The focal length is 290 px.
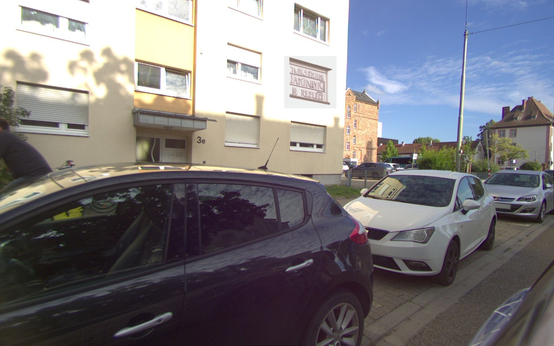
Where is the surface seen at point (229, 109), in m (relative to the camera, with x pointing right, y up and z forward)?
(-1.82, 2.40, 11.89)

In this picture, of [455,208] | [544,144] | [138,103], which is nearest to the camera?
[455,208]

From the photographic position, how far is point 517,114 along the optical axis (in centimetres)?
6907

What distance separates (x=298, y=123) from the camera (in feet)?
47.0

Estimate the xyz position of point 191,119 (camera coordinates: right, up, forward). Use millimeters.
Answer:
(-2832, 1662, 9861)

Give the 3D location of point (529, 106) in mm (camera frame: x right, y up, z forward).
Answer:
(61740, 14576, 68974)

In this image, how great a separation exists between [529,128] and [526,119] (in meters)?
2.48

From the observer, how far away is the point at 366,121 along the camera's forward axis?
7348 centimetres

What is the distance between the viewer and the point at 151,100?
10.4m

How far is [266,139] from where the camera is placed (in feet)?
42.8

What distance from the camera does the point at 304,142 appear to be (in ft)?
48.8

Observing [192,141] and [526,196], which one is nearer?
[526,196]

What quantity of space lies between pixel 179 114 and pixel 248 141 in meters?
3.11

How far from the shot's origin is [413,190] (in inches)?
219

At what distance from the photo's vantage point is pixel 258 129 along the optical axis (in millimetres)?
12922

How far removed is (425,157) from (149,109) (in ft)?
76.4

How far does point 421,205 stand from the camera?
159 inches

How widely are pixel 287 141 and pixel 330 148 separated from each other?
3.04 metres

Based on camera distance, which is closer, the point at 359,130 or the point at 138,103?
the point at 138,103

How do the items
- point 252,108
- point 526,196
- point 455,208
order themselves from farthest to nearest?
point 252,108 → point 526,196 → point 455,208

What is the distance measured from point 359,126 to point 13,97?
71149 mm

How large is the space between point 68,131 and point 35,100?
1153 millimetres

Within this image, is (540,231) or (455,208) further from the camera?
(540,231)
